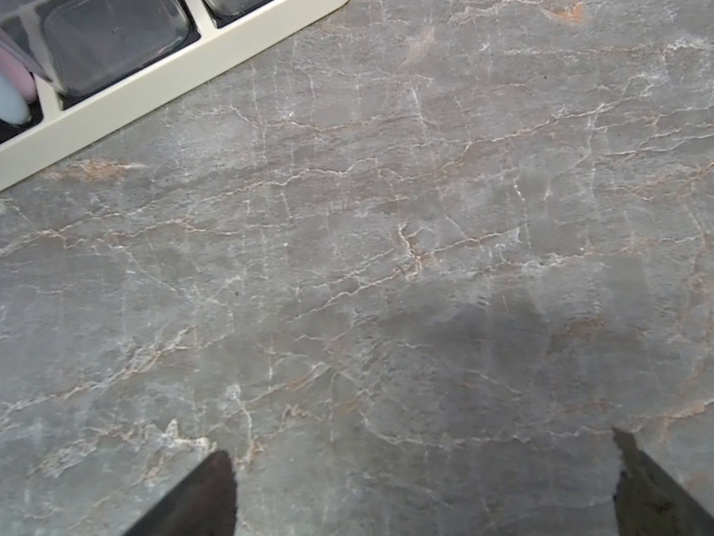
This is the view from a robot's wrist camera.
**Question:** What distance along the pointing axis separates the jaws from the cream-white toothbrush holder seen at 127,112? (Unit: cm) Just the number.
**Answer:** 15.2

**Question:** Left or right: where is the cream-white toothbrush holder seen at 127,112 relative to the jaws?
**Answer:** left

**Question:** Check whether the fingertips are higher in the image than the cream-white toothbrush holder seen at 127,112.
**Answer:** no

